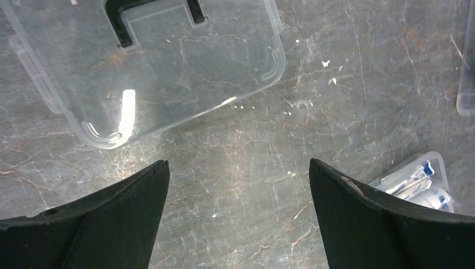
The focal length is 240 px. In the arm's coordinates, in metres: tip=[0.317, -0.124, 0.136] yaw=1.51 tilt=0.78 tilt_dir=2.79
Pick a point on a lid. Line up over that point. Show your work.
Lid: pixel (135, 64)
Where the gripper would land: (208, 136)
Error right in the image ≈ -0.071 m
Error up in the image ≈ 0.076 m
Image right, in the arm's axes = (cos(yaw), sin(yaw)) = (cos(1.51), sin(1.51)) = (0.061, 0.998)
Image up, in the arm's axes = (-sin(yaw), cos(yaw)) = (-0.998, 0.061)
Move = error right × image right + error up × image up = -0.071 × (0.061, 0.998) + 0.076 × (-0.998, 0.061) = (-0.080, -0.066) m
Target = tip + move = (0.317, -0.124) + (-0.080, -0.066) = (0.237, -0.190) m
Length of the move = √((-0.080)² + (-0.066)²) = 0.104 m
Lined up already (within 0.02 m)? 0.104 ≥ 0.02, so no
